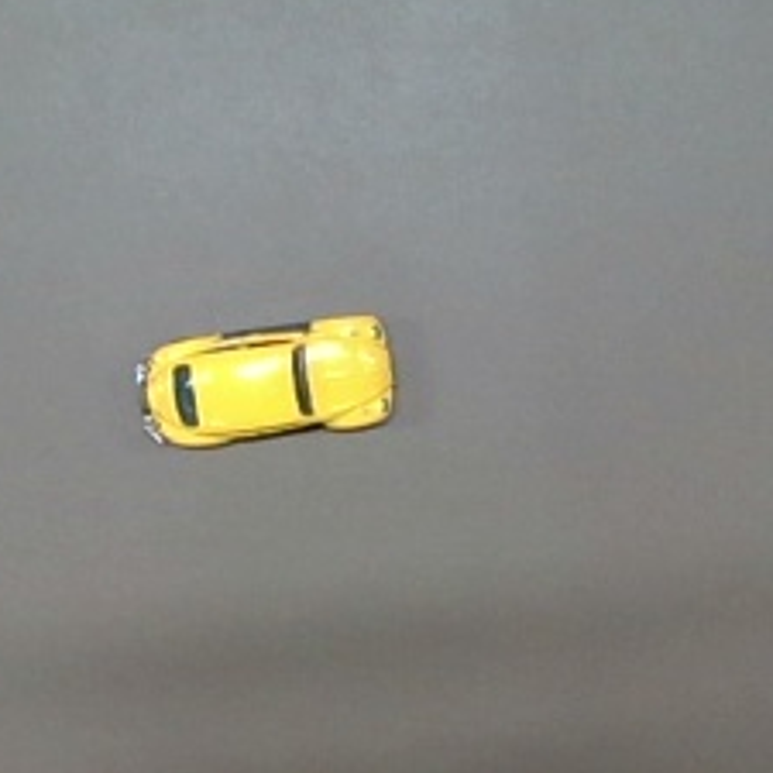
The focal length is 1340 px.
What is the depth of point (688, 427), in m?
0.585
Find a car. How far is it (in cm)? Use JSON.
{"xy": [300, 376], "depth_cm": 55.4}
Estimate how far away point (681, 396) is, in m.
0.582
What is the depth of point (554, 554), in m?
0.598
